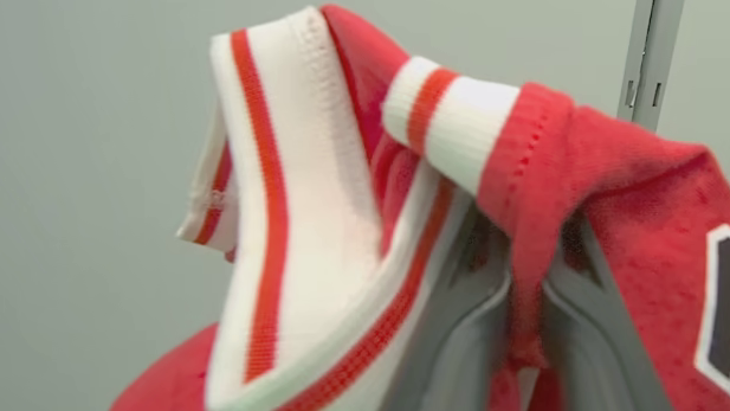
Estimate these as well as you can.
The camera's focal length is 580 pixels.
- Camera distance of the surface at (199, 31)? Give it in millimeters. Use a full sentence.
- Along the camera's viewing axis, the surface at (199, 31) is 574 millimeters out.
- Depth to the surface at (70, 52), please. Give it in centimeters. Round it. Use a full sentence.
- Looking through the camera, the surface at (70, 52) is about 56 centimeters away.
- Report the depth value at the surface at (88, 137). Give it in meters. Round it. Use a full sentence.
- The camera is separated from the surface at (88, 137) by 0.59 meters.
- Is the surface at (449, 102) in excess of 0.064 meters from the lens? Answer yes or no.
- Yes.
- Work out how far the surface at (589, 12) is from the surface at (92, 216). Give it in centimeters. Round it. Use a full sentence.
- In the real scene, the surface at (589, 12) and the surface at (92, 216) are separated by 59 centimeters, point to point.
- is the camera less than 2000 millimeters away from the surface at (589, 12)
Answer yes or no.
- Yes.
